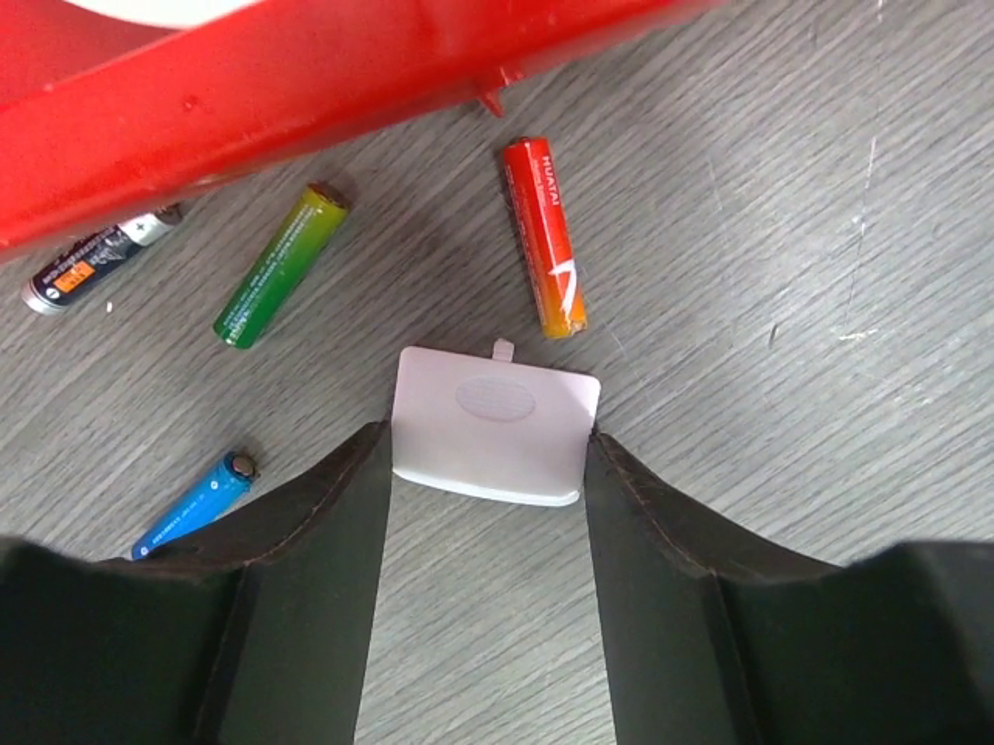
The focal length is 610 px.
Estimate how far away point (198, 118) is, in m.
0.07
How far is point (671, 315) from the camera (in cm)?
14.2
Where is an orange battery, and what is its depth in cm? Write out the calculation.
Location: (530, 169)
Endpoints: (522, 138), (568, 336)
Size in pixels = √((568 - 522)² + (336 - 138)²) = 203 px
Physical size ≈ 4.3 cm
Distance from the camera = focal length · physical size / size in pixels = 610 · 4.3 / 203 = 12.9 cm
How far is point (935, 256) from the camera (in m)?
0.13
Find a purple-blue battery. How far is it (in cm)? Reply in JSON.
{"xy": [229, 480], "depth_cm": 15.3}
